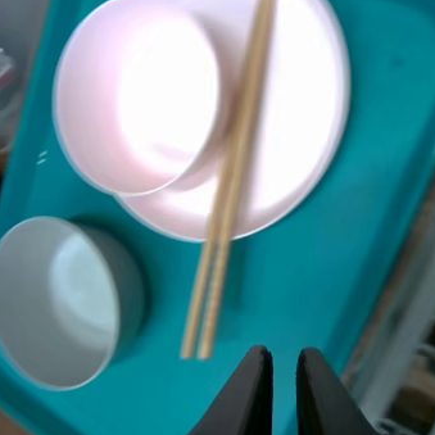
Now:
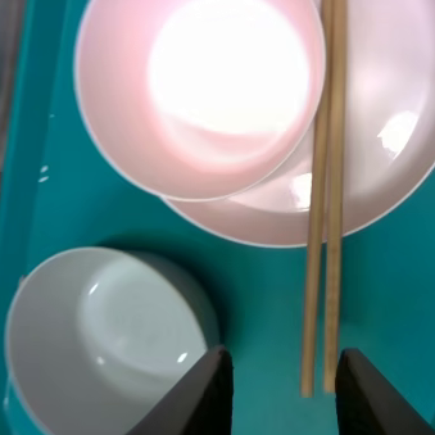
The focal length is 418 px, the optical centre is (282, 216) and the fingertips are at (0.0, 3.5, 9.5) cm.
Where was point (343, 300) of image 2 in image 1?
[228, 289]
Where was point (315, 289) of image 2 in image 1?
[204, 276]
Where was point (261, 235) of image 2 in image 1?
[180, 229]
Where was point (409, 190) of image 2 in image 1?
[286, 209]
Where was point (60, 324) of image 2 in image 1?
[31, 272]
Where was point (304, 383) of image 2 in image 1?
[185, 347]
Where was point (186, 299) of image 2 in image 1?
[111, 269]
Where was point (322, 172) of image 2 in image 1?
[223, 187]
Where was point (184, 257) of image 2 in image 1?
[127, 238]
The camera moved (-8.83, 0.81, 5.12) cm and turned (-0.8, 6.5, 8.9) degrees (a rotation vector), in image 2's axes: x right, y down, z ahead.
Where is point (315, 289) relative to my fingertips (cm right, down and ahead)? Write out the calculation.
Match in image 1: (204, 276)
Lens distortion: small
Without the rotation = (204, 276) rotated by (0.8, -6.5, -8.9) degrees = (164, 287)
Disparity in x = 164 - 315 = -151 px
Pixels from centre = 164 - 282 = -118 px
Depth = (focal length * move right - pixels from centre * move ahead) / disparity = (418 * (-8.83) - (-118) * 5.12) / (-151) = (-3690.94 - (-604.16)) / (-151) = -3086.78 / (-151) = 20.4 cm
Right of the camera = (x - centre x) * depth / focal length = (315 - 282) * 20.4 / 418 = 1.6 cm
Down from the camera = (y - centre y) * depth / focal length = (289 - 216) * 20.4 / 418 = 3.6 cm
From the fingertips = (right, down, depth) - fingertips = (1.6, 3.6, 20.4) - (0.0, 3.5, 9.5) = (1.6, 0.1, 10.9) cm
Is that point where the fingertips would close? no
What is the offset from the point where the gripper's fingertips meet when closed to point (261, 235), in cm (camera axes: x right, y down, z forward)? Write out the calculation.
Match in image 1: (180, 229)
Lens distortion: small
Without the rotation = (180, 229) rotated by (0.8, -6.5, -8.9) degrees = (131, 243)
Disparity in x = 131 - 261 = -130 px
Pixels from centre = 131 - 282 = -151 px
Depth = (focal length * move right - pixels from centre * move ahead) / disparity = (418 * (-8.83) - (-151) * 5.12) / (-130) = (-3690.94 - (-773.12)) / (-130) = -2917.82 / (-130) = 22.4 cm
Right of the camera = (x - centre x) * depth / focal length = (261 - 282) * 22.4 / 418 = -1.1 cm
Down from the camera = (y - centre y) * depth / focal length = (235 - 216) * 22.4 / 418 = 1.0 cm
From the fingertips = (right, down, depth) - fingertips = (-1.1, 1.0, 22.4) - (0.0, 3.5, 9.5) = (-1.1, -2.5, 12.9) cm
Is that point where the fingertips would close? no
